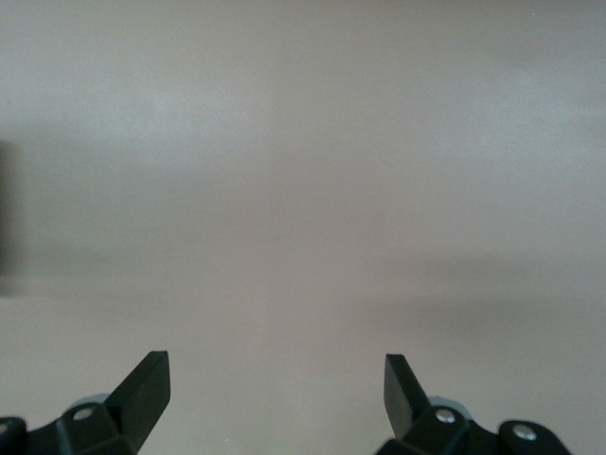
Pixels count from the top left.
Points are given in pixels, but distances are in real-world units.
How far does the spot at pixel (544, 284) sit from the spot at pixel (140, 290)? 64.0 cm
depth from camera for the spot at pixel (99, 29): 52.9 cm
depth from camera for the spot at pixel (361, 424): 61.2 cm
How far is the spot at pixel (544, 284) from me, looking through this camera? 56.7 cm
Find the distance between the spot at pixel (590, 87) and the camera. 52.1 cm
